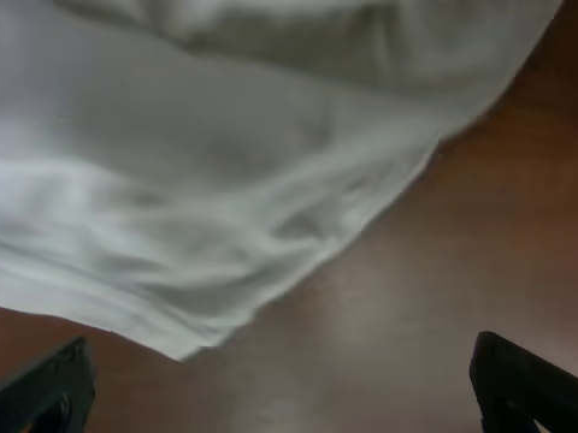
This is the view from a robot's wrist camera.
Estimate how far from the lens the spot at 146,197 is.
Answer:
13.7 cm.
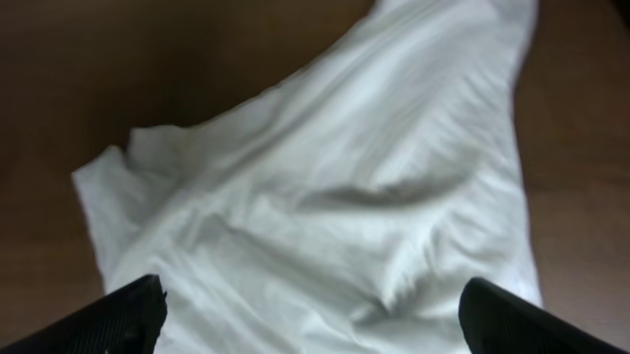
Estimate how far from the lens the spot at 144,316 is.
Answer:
8.3 cm.
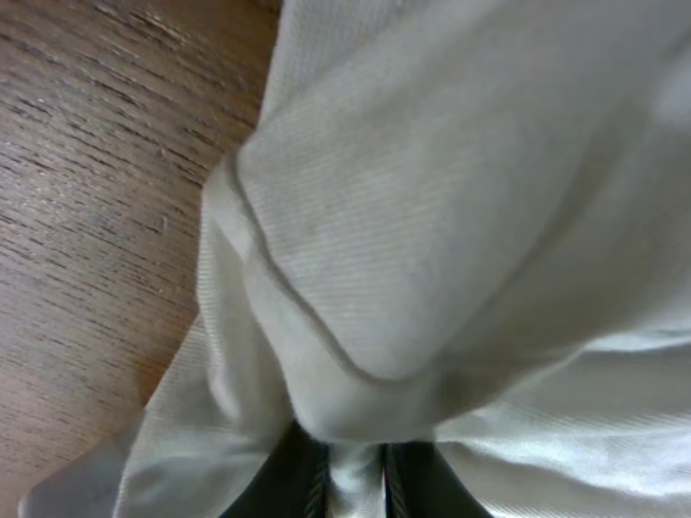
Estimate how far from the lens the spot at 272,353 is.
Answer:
8.6 cm.
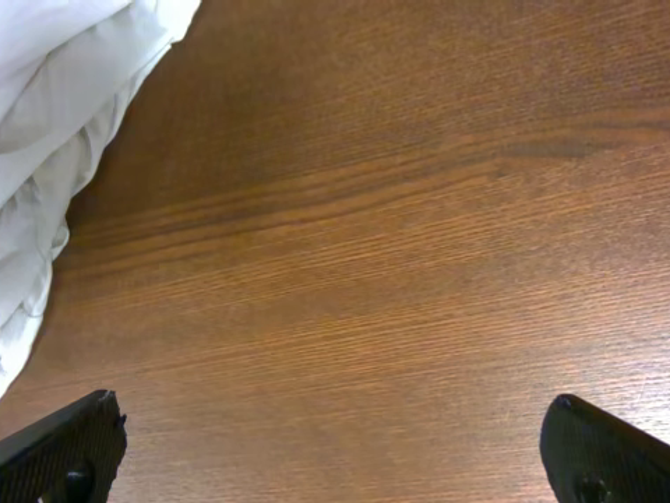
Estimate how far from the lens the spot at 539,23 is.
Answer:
25.2 cm.
